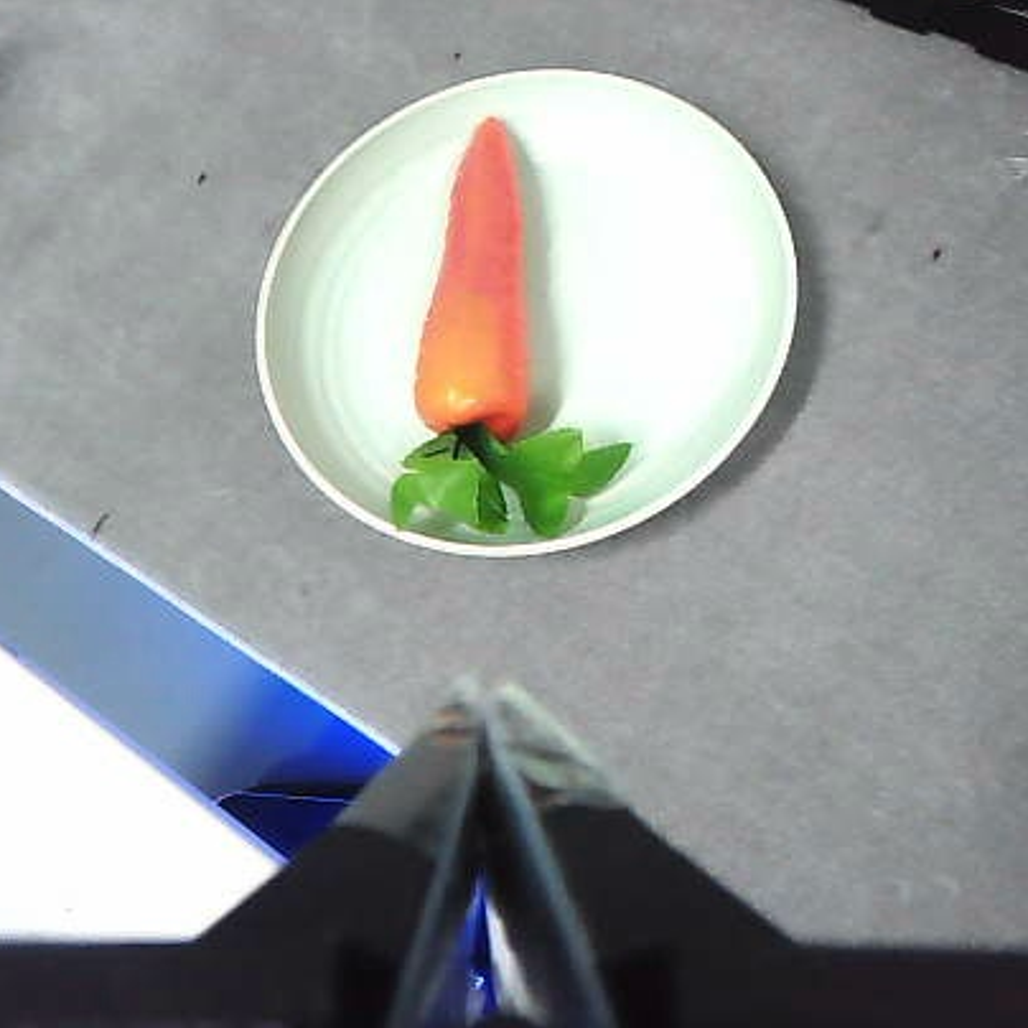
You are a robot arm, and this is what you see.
- Does the plate at <660, 245> measure less than 40 cm in width? Reply YES or NO.
- YES
- From the camera's view, to reach the carrot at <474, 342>, which way must the plate at <660, 245> travel horizontally?
- left
